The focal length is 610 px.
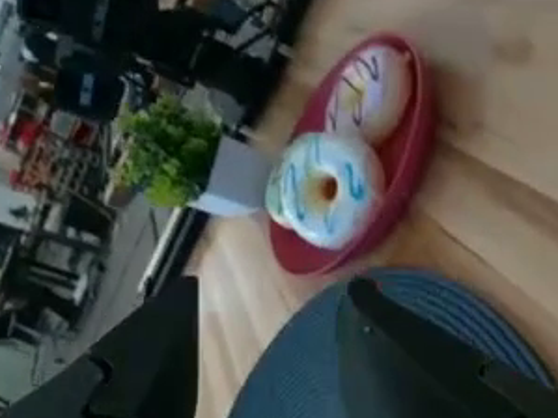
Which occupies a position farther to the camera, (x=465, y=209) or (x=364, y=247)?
(x=364, y=247)

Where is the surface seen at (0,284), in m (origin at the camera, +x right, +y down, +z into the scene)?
(-2.111, 0.575, 4.407)

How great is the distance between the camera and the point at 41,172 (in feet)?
15.091

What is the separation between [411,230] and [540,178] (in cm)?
9.9

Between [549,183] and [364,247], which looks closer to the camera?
[549,183]

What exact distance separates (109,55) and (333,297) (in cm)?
28.9

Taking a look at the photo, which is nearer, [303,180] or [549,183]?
[549,183]

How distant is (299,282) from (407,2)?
25.0cm

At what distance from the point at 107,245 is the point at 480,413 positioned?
4.895 metres

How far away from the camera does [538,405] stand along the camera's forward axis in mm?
66

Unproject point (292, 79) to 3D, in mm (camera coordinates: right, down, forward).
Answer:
(14, -150, 705)

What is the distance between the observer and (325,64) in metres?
0.627

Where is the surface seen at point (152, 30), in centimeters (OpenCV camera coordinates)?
(-14.6, -20.3, 67.8)

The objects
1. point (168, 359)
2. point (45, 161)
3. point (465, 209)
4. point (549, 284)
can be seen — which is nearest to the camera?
point (168, 359)

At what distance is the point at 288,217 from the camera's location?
45.3 cm

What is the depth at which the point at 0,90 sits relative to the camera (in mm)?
4564

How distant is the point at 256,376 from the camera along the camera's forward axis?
1.684ft

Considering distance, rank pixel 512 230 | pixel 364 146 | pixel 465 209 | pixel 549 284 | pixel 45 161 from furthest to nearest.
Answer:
1. pixel 45 161
2. pixel 364 146
3. pixel 465 209
4. pixel 512 230
5. pixel 549 284

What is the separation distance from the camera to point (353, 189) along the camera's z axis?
1.331 feet

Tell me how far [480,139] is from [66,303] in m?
4.639

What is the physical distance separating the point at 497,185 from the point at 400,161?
0.271 feet

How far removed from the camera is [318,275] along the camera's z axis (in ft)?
1.602

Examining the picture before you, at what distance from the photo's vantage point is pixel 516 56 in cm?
36.7
